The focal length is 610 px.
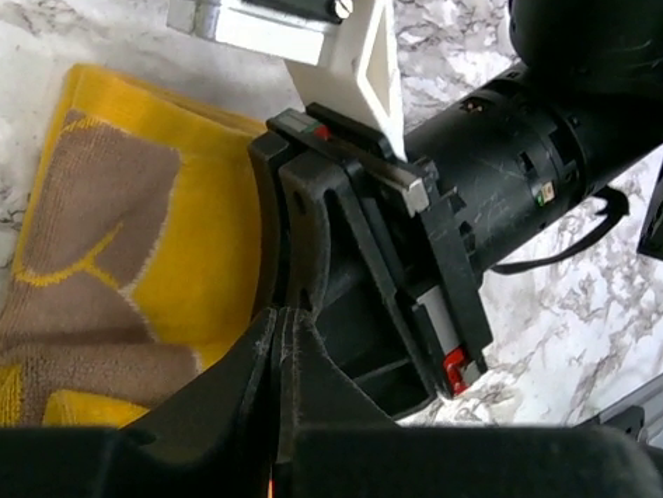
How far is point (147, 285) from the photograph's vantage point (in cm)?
23.3

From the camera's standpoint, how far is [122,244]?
8.86 inches

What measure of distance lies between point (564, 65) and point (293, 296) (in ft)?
0.362

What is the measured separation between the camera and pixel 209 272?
0.249m

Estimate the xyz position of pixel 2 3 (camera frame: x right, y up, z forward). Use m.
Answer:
(-0.113, 0.084, 0.202)

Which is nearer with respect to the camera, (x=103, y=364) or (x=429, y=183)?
(x=429, y=183)

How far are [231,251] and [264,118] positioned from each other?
0.070 m

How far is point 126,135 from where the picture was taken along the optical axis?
0.217 meters

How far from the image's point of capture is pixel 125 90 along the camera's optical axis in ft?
0.701

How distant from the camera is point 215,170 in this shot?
0.245 meters

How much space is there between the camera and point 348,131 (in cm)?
17.9

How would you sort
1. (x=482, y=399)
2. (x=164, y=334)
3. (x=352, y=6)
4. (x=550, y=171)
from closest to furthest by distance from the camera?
(x=352, y=6)
(x=550, y=171)
(x=164, y=334)
(x=482, y=399)

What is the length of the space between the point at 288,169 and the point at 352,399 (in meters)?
0.099

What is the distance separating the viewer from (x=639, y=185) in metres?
0.614

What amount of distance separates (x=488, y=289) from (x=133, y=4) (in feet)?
0.975

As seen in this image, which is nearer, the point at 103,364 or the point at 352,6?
the point at 352,6

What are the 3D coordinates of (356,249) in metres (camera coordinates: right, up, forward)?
(0.007, 0.000, 0.178)

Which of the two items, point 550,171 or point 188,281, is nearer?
point 550,171

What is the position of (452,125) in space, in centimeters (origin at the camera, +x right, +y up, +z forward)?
(4.0, 4.1, 20.5)

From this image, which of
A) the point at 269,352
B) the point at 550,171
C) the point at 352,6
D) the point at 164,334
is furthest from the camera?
the point at 164,334

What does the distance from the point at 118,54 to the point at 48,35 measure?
2.7 cm

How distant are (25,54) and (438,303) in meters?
0.166

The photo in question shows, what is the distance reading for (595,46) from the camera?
178 mm
